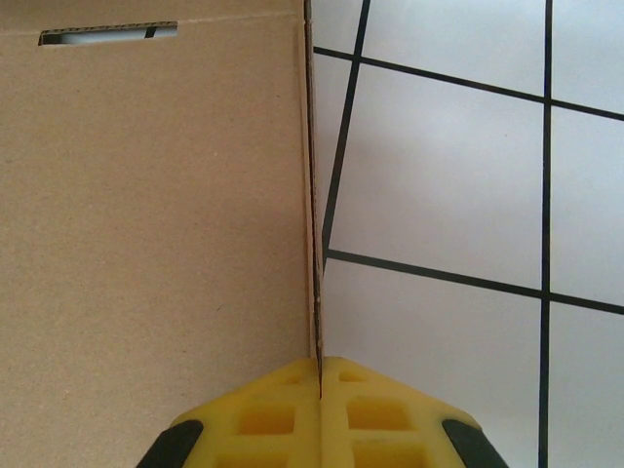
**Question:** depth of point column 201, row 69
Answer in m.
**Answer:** Somewhere near 0.160 meters.

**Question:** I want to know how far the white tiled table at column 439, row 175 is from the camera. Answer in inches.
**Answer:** 7.0 inches, roughly.

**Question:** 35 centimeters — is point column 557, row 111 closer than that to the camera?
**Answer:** yes

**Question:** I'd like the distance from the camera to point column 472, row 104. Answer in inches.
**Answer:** Looks like 7.5 inches.

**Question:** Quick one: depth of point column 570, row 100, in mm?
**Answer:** Maybe 196 millimeters.

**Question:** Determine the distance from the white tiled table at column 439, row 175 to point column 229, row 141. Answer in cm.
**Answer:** Approximately 9.6 centimeters.

